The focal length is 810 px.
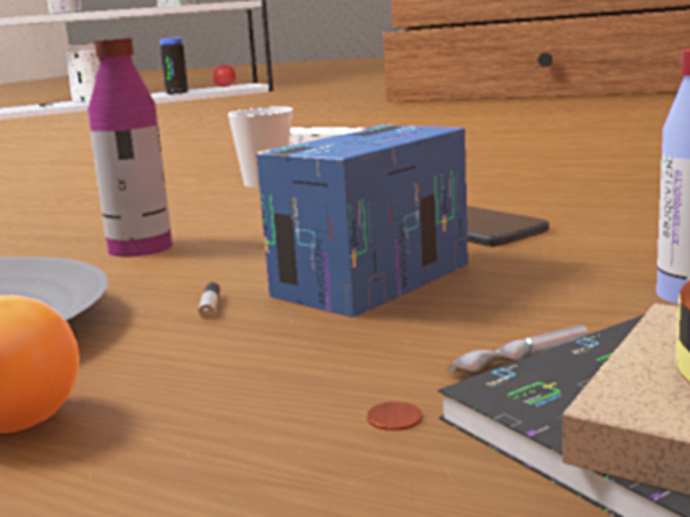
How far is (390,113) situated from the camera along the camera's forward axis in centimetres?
151.9

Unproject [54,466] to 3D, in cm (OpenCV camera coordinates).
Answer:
(-12.2, 8.7, 33.5)

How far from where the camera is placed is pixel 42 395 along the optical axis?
1.142ft

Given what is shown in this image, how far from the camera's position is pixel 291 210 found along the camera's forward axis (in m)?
0.495

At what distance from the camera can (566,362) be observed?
0.373 m

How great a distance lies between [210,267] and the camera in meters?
0.606

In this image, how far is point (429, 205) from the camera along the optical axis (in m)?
0.527

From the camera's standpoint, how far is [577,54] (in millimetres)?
1516

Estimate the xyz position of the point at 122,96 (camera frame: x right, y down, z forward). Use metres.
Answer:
(-0.173, -0.126, 0.617)

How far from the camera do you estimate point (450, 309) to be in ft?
1.605

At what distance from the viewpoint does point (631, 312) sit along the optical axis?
467mm

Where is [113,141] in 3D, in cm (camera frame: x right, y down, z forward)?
(-18.1, -9.2, 62.2)
